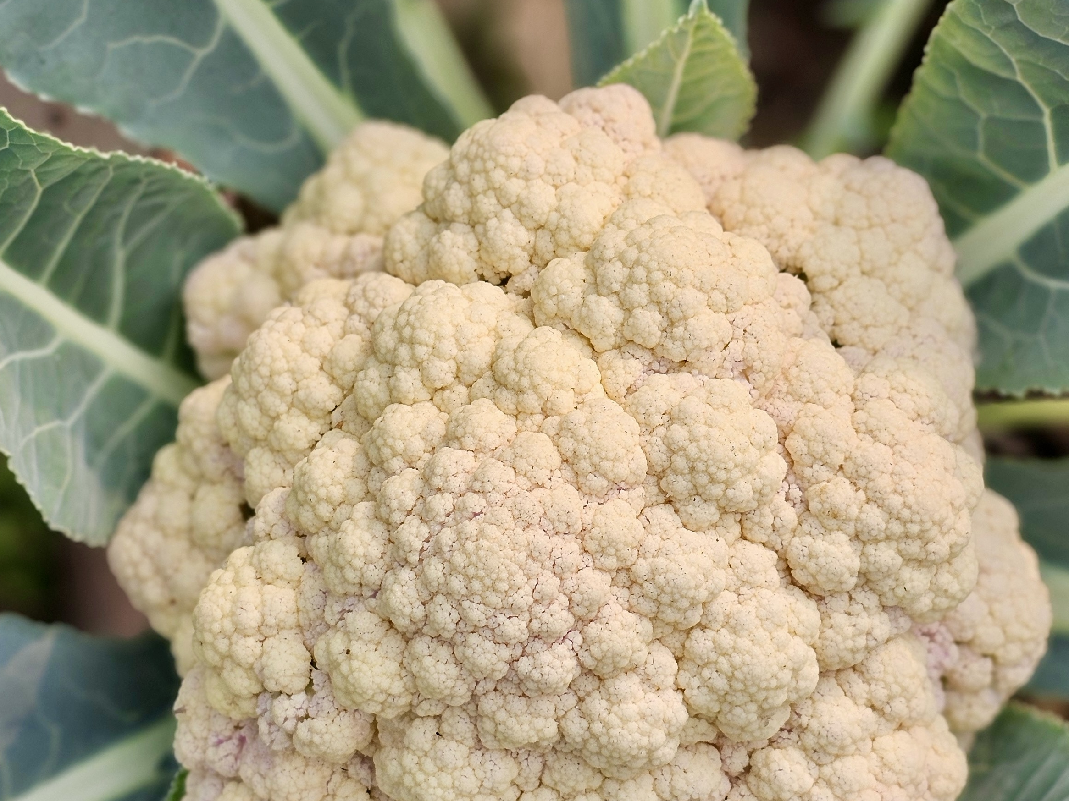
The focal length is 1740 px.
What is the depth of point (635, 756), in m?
0.29
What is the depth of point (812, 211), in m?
0.32
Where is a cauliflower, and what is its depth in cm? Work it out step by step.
Position in the image: (581, 542)
Edge pixels: (178, 704), (970, 396)
Apparent span = sqrt((970 - 178)^2 + (704 - 396)^2) = 850 px
True span: about 14.8 cm
Distance = focal length * true span / apparent span = 1740 * 14.8 / 850 = 30.3 cm
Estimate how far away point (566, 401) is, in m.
0.30
